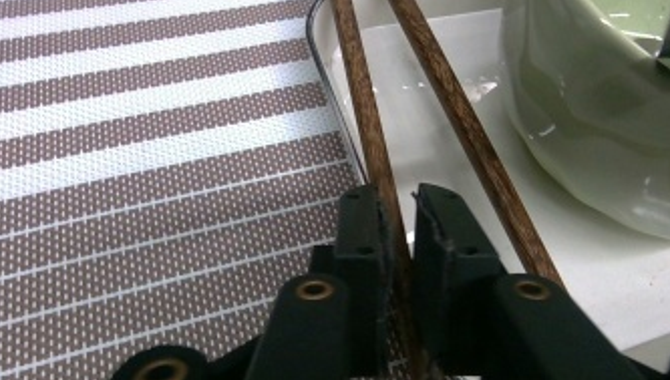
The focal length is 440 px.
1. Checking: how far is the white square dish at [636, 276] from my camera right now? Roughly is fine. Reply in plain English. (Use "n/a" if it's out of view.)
The depth is 122 mm.
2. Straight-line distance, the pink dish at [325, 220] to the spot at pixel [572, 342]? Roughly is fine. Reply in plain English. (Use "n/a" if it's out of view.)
n/a
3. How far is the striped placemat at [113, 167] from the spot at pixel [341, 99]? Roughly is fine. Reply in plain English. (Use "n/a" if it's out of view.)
Around 75 mm.
